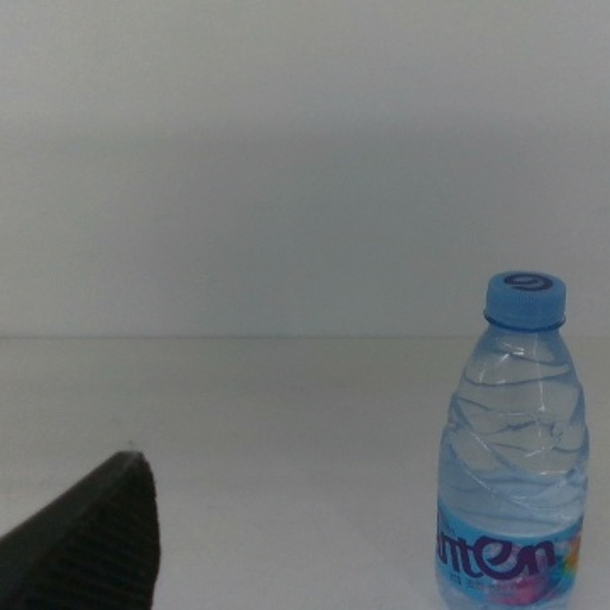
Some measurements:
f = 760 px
what sideways move puts the gripper in line with the bottle?
=> Probably 59 mm to the right.
